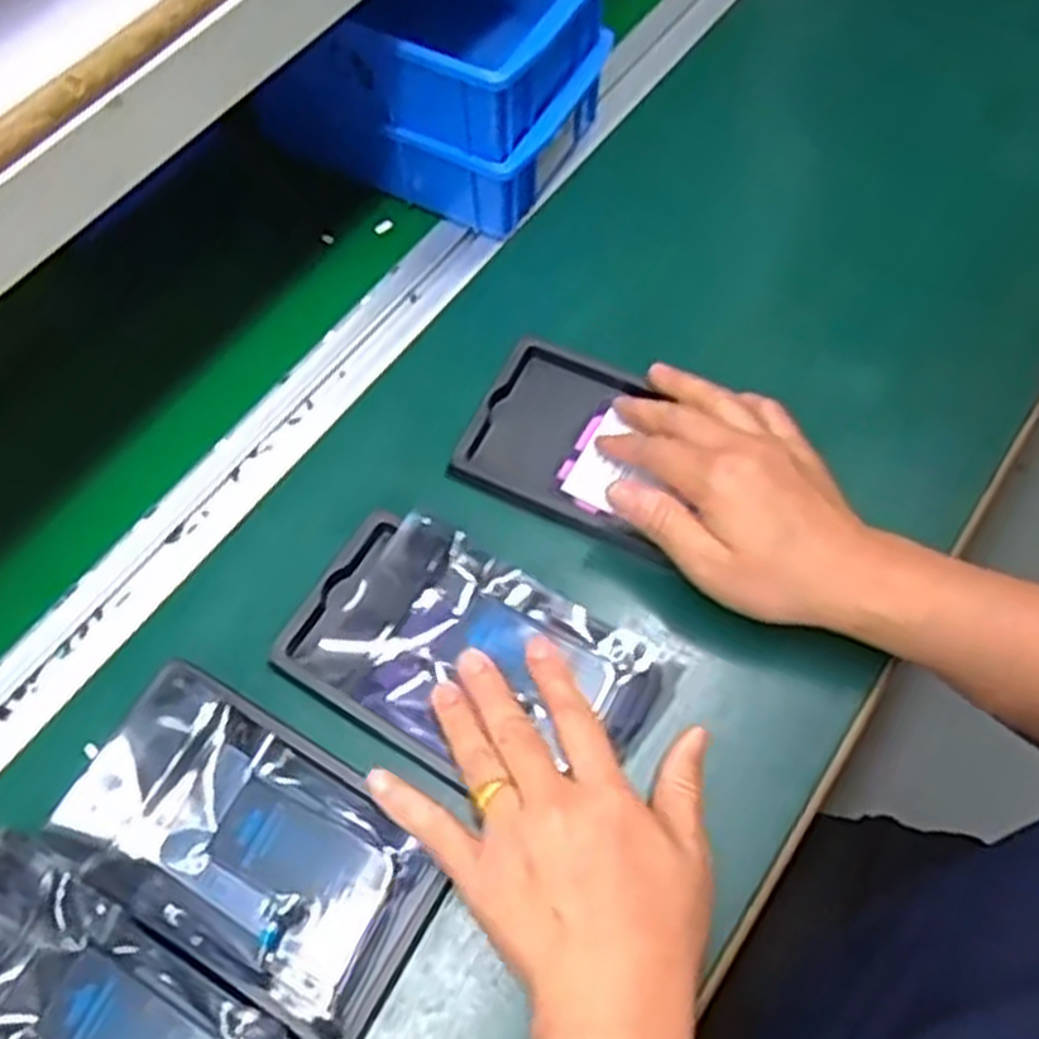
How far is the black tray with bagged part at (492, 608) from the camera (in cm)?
44.9
